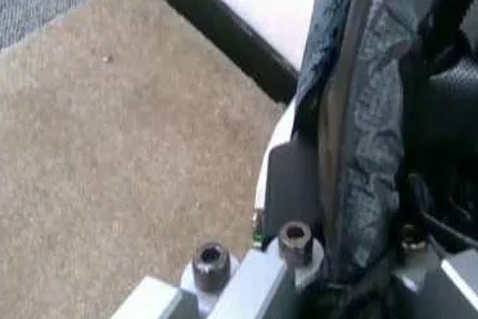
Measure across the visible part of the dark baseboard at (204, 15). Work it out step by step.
Actual size ≈ 4.9 cm
Edge pixels: (195, 26), (220, 0)
Size in the image = √((220 − 195)² + (26 − 0)²) = 36 px
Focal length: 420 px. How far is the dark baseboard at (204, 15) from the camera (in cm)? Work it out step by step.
Distance from the camera = focal length × actual size ÷ size in the image = 420 × 4.9 ÷ 36 = 57.2 cm
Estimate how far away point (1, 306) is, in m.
0.34
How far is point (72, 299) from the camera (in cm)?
36.2
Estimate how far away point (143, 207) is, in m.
0.42
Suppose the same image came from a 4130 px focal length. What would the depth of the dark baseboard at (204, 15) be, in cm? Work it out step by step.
Distance from the camera = focal length × actual size ÷ size in the image = 4130 × 4.9 ÷ 36 = 562.1 cm
